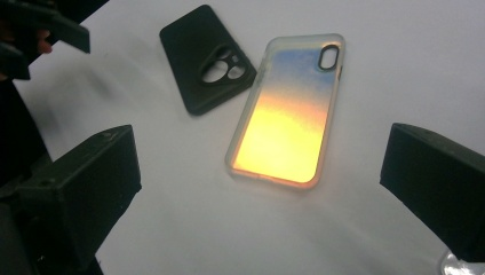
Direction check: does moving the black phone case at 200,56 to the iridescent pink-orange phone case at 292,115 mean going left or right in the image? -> Right.
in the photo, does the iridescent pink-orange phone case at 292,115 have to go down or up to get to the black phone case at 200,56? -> Up.
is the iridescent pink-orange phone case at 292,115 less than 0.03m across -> No.
